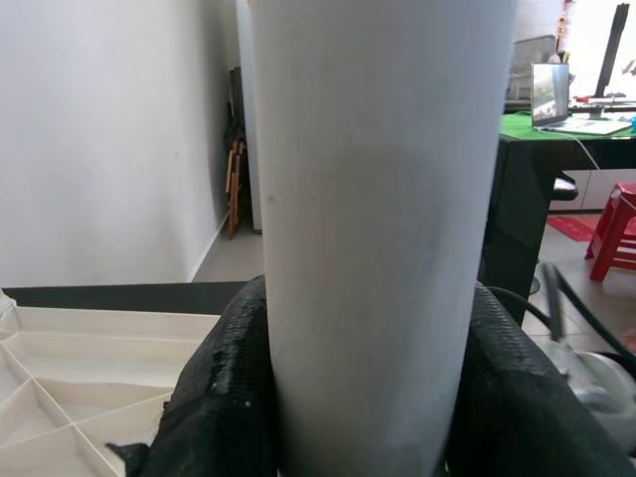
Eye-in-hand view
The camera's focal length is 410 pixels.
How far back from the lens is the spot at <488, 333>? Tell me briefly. That's 6.5 cm.
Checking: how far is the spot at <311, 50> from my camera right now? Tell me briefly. Its depth is about 5.2 cm.
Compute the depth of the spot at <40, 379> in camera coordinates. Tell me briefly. Estimated at 38.3 cm.
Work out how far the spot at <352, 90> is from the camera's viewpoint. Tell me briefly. The depth is 5.1 cm.
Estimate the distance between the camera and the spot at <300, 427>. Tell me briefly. I'd say 6.1 cm.
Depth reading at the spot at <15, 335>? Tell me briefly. 45.5 cm, roughly.
